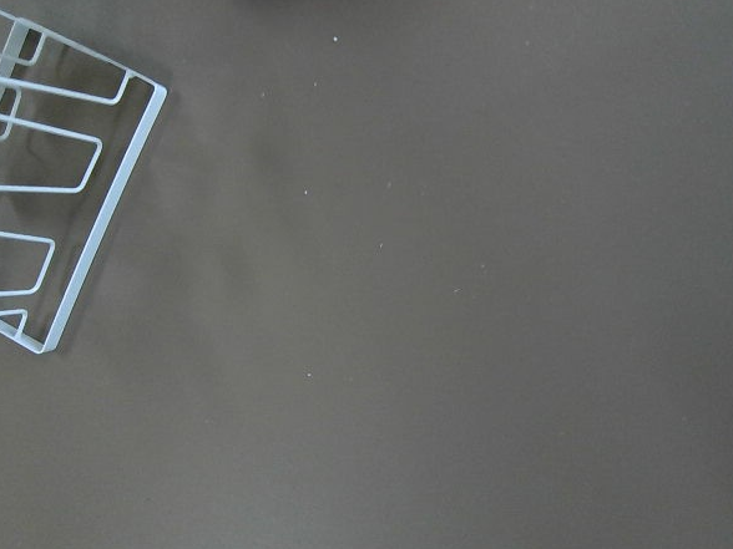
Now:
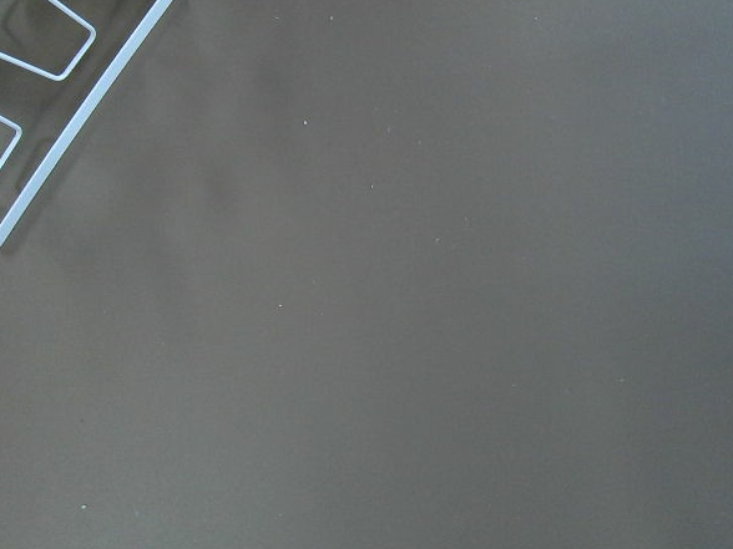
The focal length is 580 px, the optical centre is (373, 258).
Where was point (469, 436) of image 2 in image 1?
[514, 489]
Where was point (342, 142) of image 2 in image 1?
[343, 206]
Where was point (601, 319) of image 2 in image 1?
[643, 354]
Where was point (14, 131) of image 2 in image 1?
[48, 245]
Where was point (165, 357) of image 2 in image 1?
[209, 435]
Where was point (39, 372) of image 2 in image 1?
[104, 458]
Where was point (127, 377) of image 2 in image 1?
[179, 456]
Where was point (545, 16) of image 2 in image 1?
[535, 39]
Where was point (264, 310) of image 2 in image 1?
[293, 381]
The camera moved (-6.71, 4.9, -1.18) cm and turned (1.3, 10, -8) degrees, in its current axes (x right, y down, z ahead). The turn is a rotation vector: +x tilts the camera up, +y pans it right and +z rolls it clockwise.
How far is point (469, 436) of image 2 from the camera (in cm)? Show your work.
Match in image 1: (514, 489)
Lens distortion: small
Corrected for the turn = (514, 489) rotated by (-1.3, -10, 8) degrees = (378, 509)
Parallax in x = 378 − 469 = -91 px
Pixels from centre = 378 − 373 = 5 px
Depth = (focal length × move right − pixels from centre × move ahead) ÷ parallax = (580 × (-6.71) − 5 × (-1.18)) ÷ (-91) = (-3891.8 − (-5.9)) ÷ (-91) = -3885.9 ÷ (-91) = 42.7 cm
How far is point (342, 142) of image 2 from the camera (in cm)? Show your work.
Match in image 1: (343, 206)
Lens distortion: small
Corrected for the turn = (343, 206) rotated by (-1.3, -10, 8) degrees = (247, 207)
Parallax in x = 247 − 342 = -95 px
Pixels from centre = 247 − 373 = -126 px
Depth = (focal length × move right − pixels from centre × move ahead) ÷ parallax = (580 × (-6.71) − (-126) × (-1.18)) ÷ (-95) = (-3891.8 − 148.68) ÷ (-95) = -4040.48 ÷ (-95) = 42.5 cm
